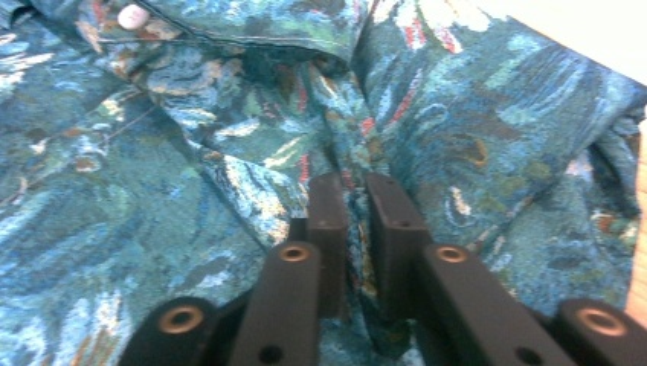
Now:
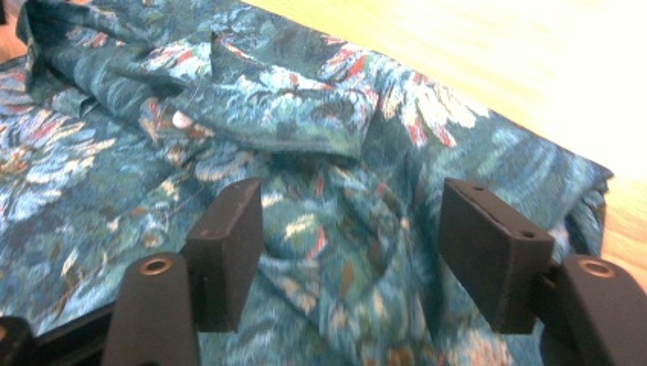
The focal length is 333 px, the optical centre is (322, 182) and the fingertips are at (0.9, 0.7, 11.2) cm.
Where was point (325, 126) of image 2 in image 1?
[308, 20]
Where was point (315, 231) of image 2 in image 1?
[298, 161]
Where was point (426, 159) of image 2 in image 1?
[423, 64]
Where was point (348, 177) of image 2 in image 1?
[334, 93]
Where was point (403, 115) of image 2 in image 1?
[399, 15]
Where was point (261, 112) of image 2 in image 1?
[227, 4]
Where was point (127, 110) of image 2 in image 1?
[63, 11]
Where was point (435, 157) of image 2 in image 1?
[434, 64]
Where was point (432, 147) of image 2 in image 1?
[432, 50]
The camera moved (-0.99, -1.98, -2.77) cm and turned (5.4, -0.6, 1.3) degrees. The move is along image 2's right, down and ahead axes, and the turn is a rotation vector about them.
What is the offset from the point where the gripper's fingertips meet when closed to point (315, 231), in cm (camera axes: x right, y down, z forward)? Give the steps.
In image 1: (298, 161)
Lens distortion: small
Without the rotation = (298, 161) rotated by (-5.4, 0.6, -1.3) degrees = (301, 193)
Disparity in y = 193 - 231 = -38 px
Pixels from centre = 193 - 182 = 11 px
Depth = (focal length * move down - pixels from centre * move ahead) / disparity = (333 * (-1.98) - 11 * (-2.77)) / (-38) = (-659.34 - (-30.47)) / (-38) = -628.87 / (-38) = 16.5 cm
Right of the camera = (x - centre x) * depth / focal length = (315 - 322) * 16.5 / 333 = -0.3 cm
Down from the camera = (y - centre y) * depth / focal length = (231 - 182) * 16.5 / 333 = 2.4 cm
Offset = (right, down, depth) - fingertips = (-0.3, 2.4, 16.5) - (0.9, 0.7, 11.2) = (-1.2, 1.7, 5.3) cm
Is that point where the fingertips would close? no
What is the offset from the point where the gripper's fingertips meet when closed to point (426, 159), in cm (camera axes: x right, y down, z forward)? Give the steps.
In image 1: (423, 64)
Lens distortion: small
Without the rotation = (423, 64) rotated by (-5.4, 0.6, -1.3) degrees = (422, 96)
Disparity in y = 96 - 159 = -63 px
Pixels from centre = 96 - 182 = -86 px
Depth = (focal length * move down - pixels from centre * move ahead) / disparity = (333 * (-1.98) - (-86) * (-2.77)) / (-63) = (-659.34 - 238.22) / (-63) = -897.56 / (-63) = 14.2 cm
Right of the camera = (x - centre x) * depth / focal length = (426 - 322) * 14.2 / 333 = 4.4 cm
Down from the camera = (y - centre y) * depth / focal length = (159 - 182) * 14.2 / 333 = -1.0 cm
Offset = (right, down, depth) - fingertips = (4.4, -1.0, 14.2) - (0.9, 0.7, 11.2) = (3.5, -1.7, 3.0) cm
Is that point where the fingertips would close? no
